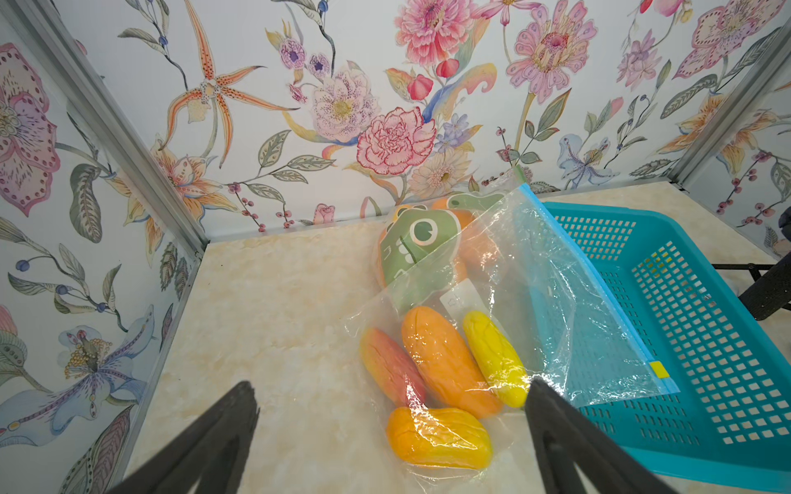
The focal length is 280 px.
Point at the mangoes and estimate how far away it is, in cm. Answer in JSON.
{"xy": [445, 359], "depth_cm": 34.8}
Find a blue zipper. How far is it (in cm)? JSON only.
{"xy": [599, 283], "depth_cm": 32.0}
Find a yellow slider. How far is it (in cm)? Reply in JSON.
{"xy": [658, 368], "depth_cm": 26.4}
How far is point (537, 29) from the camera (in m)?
0.45
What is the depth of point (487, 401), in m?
0.32
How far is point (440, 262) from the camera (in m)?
0.41
